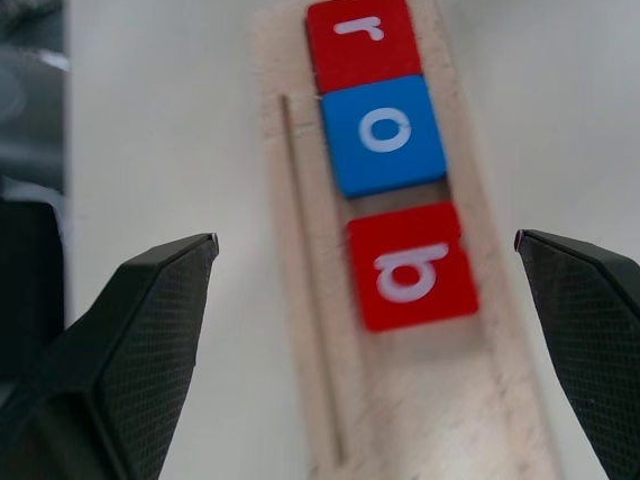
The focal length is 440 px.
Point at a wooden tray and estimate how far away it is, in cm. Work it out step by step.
Pixel: (429, 401)
Endpoints: (280, 257), (493, 227)
Apparent size = √((493 − 280)² + (257 − 227)²) = 215 px
Physical size ≈ 5.9 cm
Depth = focal length × physical size / apparent size = 440 × 5.9 / 215 = 12.1 cm
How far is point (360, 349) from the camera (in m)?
0.118
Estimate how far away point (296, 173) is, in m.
0.130
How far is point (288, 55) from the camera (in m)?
0.140
